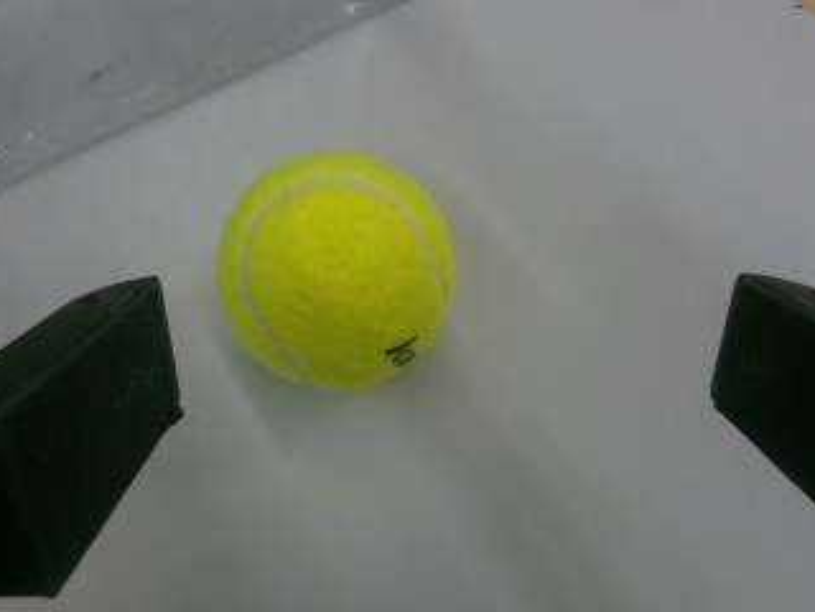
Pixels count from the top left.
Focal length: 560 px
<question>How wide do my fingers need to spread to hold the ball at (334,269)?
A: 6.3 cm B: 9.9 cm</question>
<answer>A</answer>
